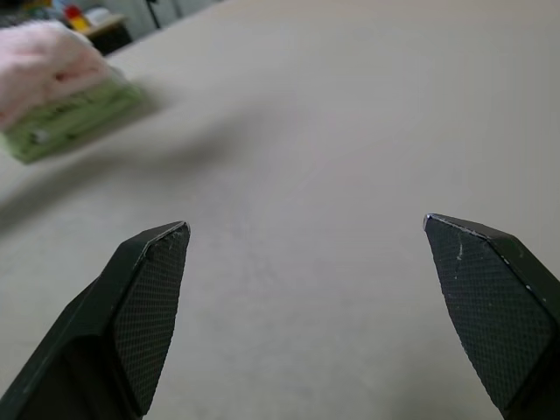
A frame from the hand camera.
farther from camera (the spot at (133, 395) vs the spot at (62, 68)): the spot at (62, 68)
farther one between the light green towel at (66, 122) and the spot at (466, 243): the light green towel at (66, 122)
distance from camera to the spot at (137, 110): 413 mm
